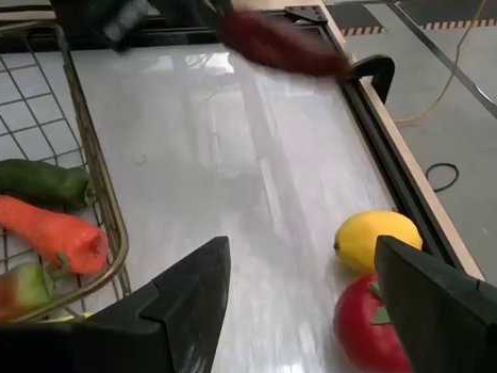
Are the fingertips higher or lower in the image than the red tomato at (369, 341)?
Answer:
higher
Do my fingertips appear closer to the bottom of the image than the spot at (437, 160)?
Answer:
yes
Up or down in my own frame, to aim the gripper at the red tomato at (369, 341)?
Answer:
down
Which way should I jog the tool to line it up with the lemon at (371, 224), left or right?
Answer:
right
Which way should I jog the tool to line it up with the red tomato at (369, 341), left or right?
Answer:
right
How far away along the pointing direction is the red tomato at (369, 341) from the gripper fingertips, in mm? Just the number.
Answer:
62
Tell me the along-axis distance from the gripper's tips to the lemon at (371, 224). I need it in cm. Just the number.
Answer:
14.2
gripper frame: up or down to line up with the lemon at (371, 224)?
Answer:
down
